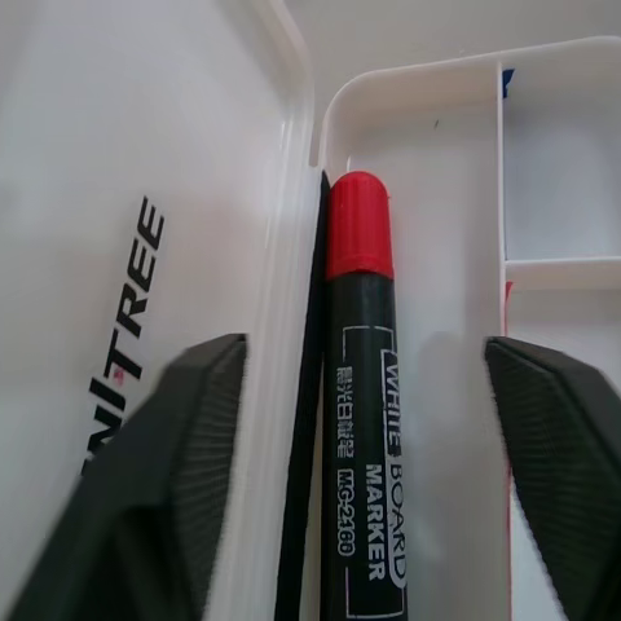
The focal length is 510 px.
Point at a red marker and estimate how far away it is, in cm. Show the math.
Location: (360, 428)
Edge pixels: (324, 396), (399, 396)
Size in the image = 399 - 324 = 75 px
Real size ≈ 1.8 cm
Distance = focal length * real size / size in the image = 510 * 1.8 / 75 = 12.2 cm
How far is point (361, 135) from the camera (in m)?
0.165
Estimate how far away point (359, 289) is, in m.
0.133
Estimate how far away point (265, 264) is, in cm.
13.1
